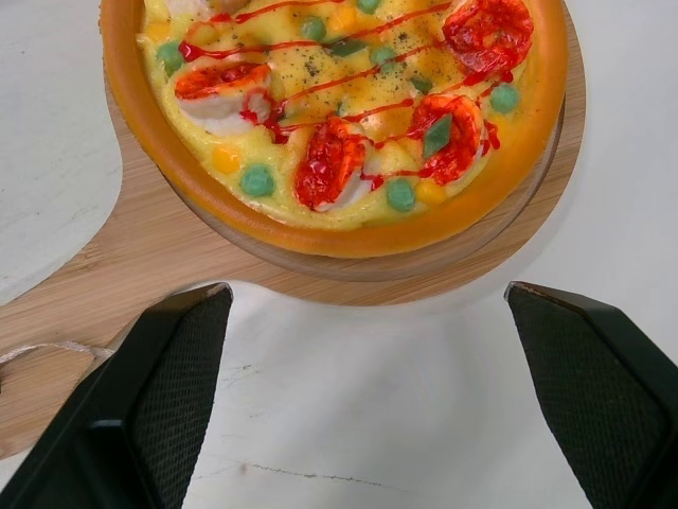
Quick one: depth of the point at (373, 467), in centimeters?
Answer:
15.9 cm.
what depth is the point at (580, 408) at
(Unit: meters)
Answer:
0.075 m, roughly.
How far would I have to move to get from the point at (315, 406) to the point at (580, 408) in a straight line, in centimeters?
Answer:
It comes to 10.3 cm.
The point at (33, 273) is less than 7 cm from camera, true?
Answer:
no
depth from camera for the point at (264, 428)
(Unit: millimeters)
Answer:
Depth: 155 mm.
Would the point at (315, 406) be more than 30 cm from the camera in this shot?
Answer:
no
